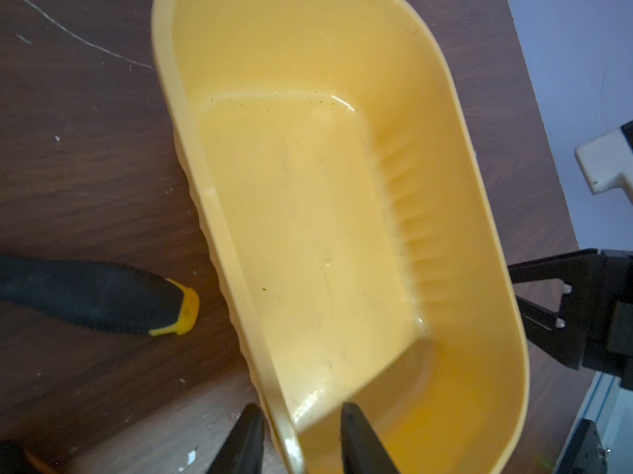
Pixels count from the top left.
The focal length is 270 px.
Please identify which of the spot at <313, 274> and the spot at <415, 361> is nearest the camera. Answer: Of the spot at <313, 274> and the spot at <415, 361>, the lower depth value goes to the spot at <313, 274>.
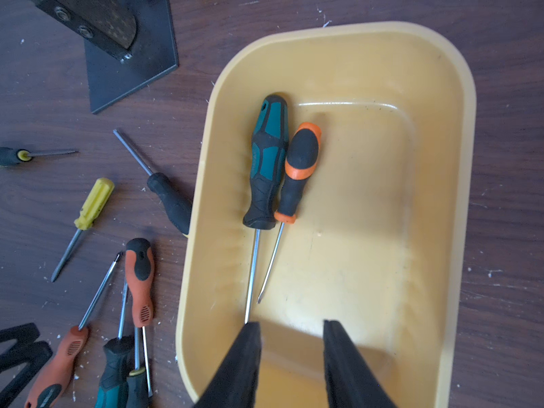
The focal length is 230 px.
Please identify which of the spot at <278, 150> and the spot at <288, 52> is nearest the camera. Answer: Of the spot at <278, 150> and the spot at <288, 52>, the lower depth value goes to the spot at <288, 52>.
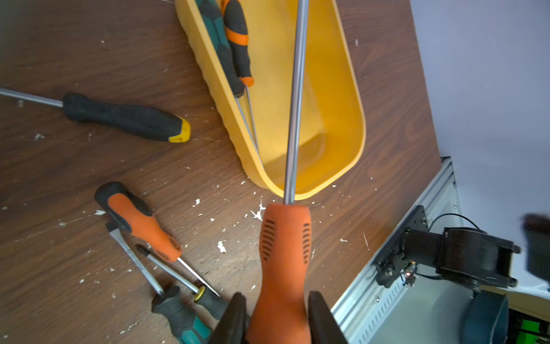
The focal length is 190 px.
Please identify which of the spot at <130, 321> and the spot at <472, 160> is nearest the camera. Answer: Of the spot at <130, 321> and the spot at <472, 160>, the lower depth value goes to the spot at <130, 321>.
